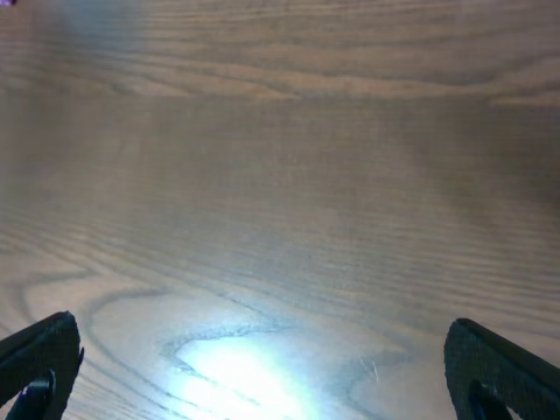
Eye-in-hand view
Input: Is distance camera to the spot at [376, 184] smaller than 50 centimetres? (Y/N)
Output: Y
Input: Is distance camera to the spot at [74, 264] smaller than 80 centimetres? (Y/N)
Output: Y
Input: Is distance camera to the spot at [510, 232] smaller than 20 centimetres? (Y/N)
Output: N
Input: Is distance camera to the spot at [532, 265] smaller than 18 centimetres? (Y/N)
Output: N
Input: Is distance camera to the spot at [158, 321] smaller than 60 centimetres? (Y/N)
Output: Y
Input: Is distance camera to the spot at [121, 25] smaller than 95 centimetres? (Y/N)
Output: Y
